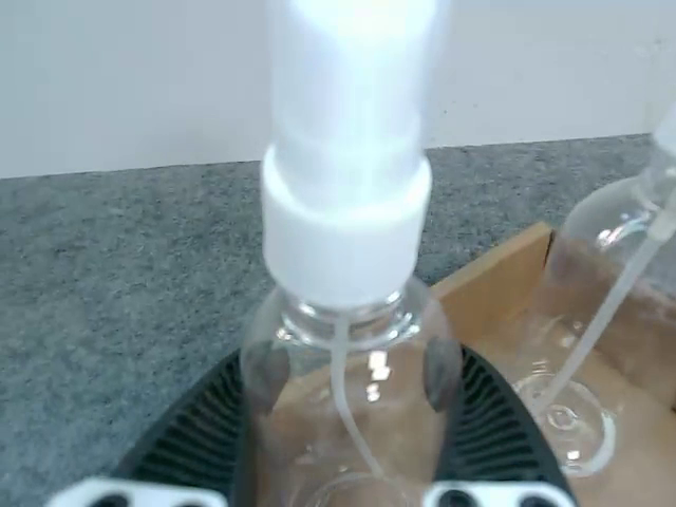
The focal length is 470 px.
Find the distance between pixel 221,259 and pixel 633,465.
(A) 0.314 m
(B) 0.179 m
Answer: B
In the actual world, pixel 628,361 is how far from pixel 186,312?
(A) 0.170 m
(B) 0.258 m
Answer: A
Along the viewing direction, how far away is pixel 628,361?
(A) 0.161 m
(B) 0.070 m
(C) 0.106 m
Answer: A
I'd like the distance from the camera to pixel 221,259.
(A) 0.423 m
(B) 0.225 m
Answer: B
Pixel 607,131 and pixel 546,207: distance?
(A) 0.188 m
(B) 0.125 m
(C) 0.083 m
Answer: C
